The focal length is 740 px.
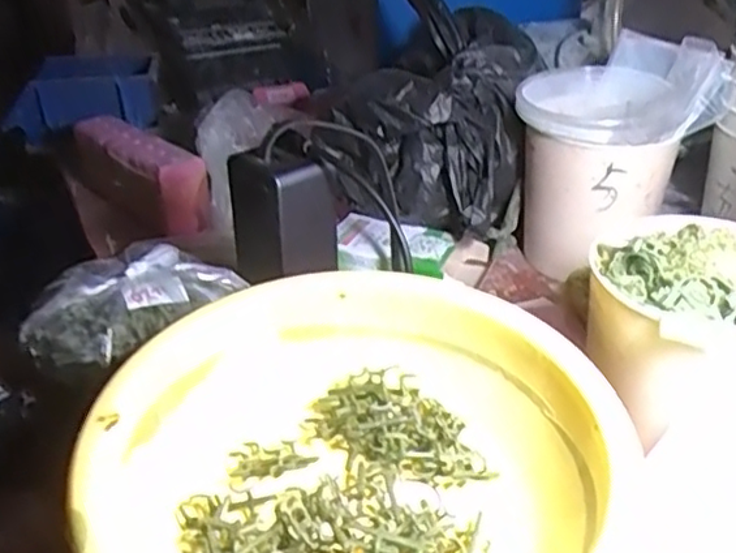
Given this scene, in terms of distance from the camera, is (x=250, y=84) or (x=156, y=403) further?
(x=250, y=84)

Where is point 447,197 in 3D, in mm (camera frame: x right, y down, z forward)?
(63, -62, 584)

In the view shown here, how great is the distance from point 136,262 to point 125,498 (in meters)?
0.19

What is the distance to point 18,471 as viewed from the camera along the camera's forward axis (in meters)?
0.41

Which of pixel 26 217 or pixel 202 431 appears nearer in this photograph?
pixel 202 431

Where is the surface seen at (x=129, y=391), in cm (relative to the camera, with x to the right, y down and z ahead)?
(-10.7, 5.2, 34.0)

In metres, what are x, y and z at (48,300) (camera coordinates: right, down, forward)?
(-0.191, 0.014, 0.453)

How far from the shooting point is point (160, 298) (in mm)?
441

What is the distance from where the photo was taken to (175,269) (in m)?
0.47

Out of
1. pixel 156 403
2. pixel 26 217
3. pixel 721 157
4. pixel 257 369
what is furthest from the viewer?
pixel 26 217

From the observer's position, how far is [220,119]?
27.03 inches

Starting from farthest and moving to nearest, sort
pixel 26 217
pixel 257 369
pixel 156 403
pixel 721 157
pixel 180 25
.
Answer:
pixel 26 217 > pixel 180 25 > pixel 721 157 > pixel 257 369 > pixel 156 403

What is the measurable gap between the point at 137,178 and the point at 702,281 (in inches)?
20.29

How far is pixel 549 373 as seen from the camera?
0.36m

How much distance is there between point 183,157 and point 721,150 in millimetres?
449

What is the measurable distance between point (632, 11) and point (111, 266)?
89.6 cm

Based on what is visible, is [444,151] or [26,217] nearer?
[444,151]

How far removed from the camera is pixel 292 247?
47.1cm

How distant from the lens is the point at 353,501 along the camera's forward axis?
36.2 cm

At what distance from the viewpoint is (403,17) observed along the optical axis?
776 millimetres

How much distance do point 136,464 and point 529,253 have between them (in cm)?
36.5

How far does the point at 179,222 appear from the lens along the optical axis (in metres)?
0.69

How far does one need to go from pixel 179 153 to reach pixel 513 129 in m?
0.30
